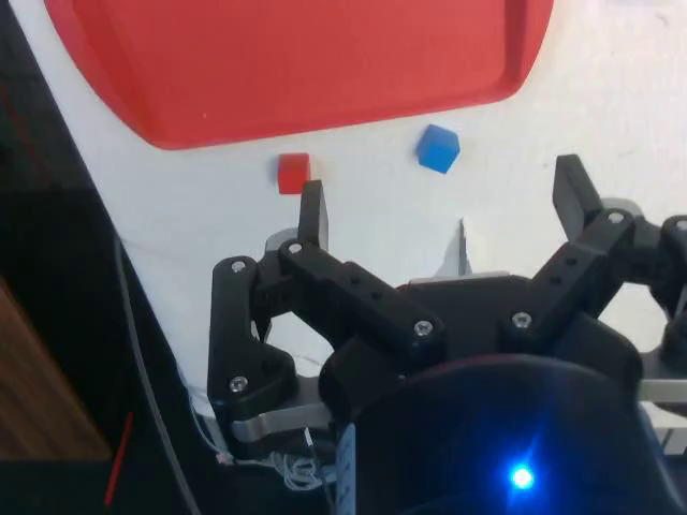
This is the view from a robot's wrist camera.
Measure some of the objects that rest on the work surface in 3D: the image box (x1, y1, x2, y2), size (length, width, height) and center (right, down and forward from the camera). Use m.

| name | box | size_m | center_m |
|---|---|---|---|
| blue cube | [415, 124, 461, 174] | [0.032, 0.029, 0.028] | [0.089, -0.104, 0.619] |
| red cube | [278, 153, 310, 195] | [0.029, 0.025, 0.031] | [-0.047, -0.084, 0.643] |

